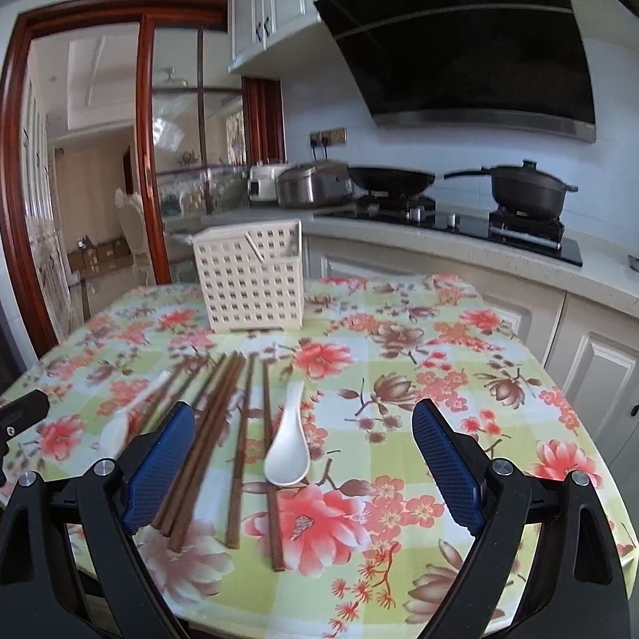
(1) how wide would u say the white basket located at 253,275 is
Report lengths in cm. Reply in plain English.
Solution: That'd be about 14.6cm.
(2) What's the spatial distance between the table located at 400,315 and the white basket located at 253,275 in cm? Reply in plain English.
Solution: ~23.6cm
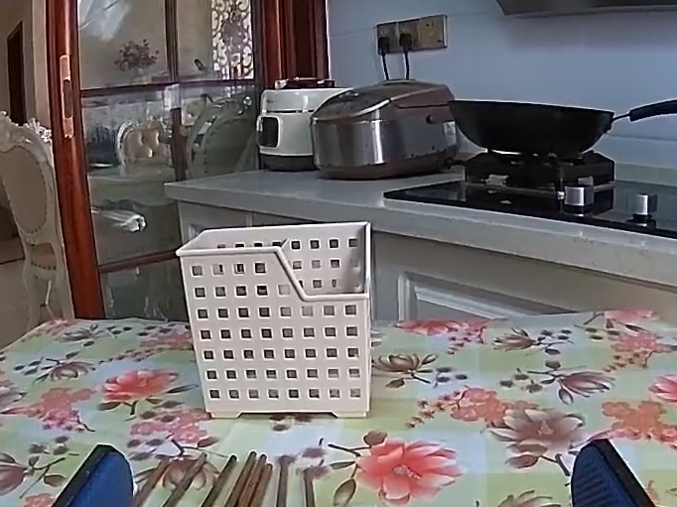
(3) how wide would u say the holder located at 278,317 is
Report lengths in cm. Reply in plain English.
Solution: That'd be about 14.5cm.
